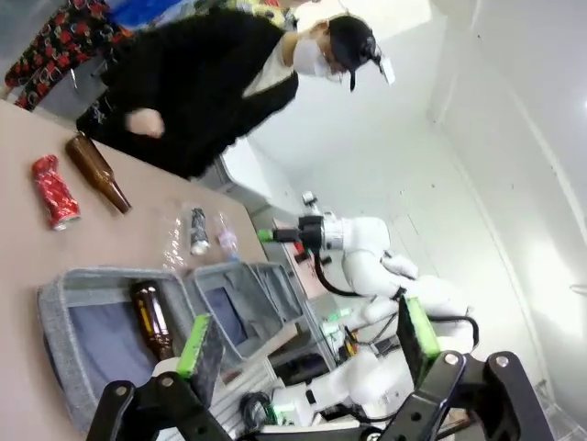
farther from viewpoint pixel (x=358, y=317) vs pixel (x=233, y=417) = Pixel (x=358, y=317).
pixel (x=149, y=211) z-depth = 0.74 meters.
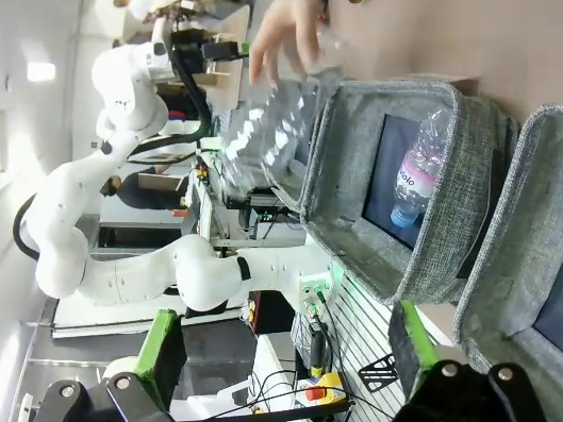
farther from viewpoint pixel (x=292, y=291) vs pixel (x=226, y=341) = Pixel (x=226, y=341).
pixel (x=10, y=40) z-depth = 2.82 meters.
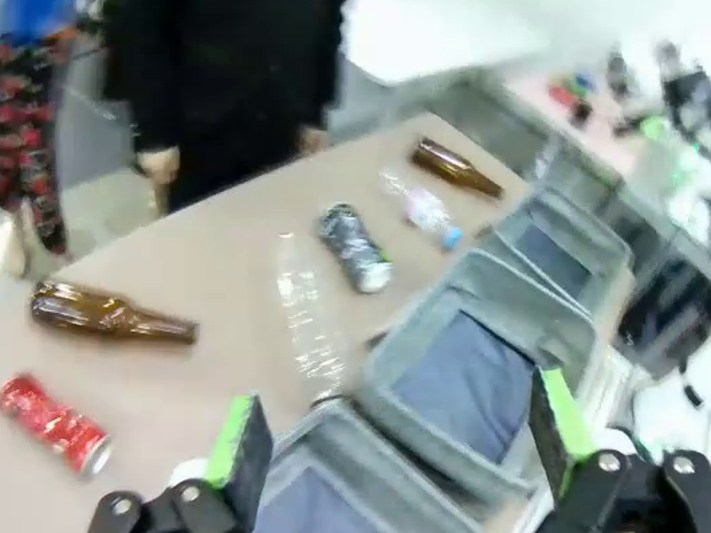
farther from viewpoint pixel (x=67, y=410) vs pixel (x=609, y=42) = Pixel (x=609, y=42).
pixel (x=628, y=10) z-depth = 2.35 meters.
